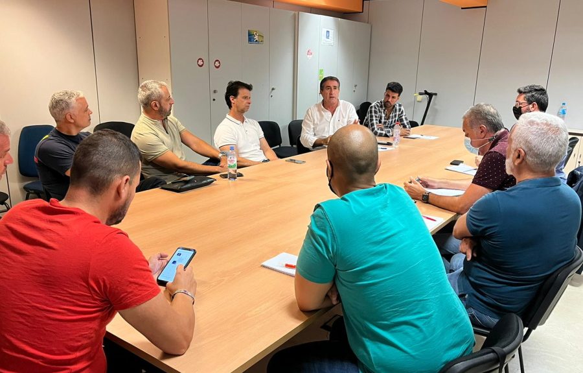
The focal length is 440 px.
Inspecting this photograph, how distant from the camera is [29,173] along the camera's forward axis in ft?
14.2

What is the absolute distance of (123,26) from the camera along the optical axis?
4.88 meters

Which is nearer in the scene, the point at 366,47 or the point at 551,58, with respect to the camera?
the point at 551,58

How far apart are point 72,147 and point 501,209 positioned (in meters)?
2.52

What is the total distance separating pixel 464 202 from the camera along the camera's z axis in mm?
2461

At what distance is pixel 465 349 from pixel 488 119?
5.87 feet

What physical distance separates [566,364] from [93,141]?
2.61 metres

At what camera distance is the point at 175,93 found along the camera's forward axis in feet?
16.4

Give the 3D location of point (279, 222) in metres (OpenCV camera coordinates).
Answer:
(-0.06, 0.18, 2.25)

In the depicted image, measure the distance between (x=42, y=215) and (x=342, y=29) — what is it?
690 cm

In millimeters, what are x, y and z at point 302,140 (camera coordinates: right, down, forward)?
(119, -513, 4938)

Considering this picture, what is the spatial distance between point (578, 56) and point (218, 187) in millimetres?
5779

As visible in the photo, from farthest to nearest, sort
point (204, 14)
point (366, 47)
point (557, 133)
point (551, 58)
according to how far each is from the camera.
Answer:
point (366, 47) > point (551, 58) > point (204, 14) > point (557, 133)

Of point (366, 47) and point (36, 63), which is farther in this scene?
point (366, 47)

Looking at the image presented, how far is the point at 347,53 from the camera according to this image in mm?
7504

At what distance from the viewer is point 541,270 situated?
5.73 ft

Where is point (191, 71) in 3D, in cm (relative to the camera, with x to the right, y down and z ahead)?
(-116, -134, 513)

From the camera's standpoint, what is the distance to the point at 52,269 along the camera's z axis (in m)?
1.05

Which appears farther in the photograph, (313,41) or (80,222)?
(313,41)

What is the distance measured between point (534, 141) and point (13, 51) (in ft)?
14.3

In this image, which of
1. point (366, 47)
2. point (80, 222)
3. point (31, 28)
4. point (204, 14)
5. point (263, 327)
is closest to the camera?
point (80, 222)

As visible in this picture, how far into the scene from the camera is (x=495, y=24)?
6.68m

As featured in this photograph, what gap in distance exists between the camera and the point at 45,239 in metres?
1.07
